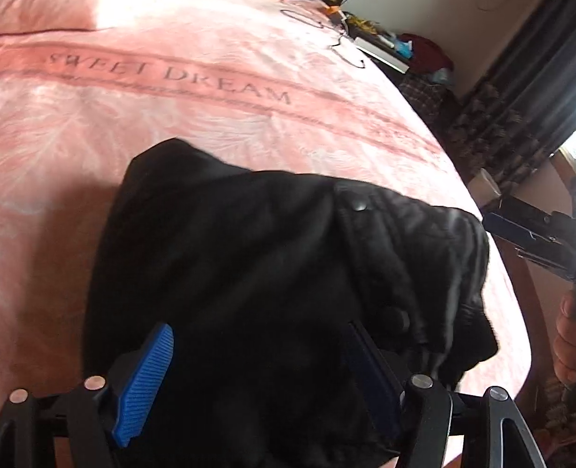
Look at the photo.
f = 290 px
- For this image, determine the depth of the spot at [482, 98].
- Approx. 1.900 metres
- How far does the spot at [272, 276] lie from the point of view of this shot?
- Approx. 0.151 metres
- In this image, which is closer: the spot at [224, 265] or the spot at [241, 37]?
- The spot at [224, 265]
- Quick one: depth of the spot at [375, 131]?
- Approx. 0.524 metres
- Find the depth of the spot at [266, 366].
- Approx. 0.133 metres
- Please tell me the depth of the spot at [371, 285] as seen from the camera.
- Approx. 0.165 metres
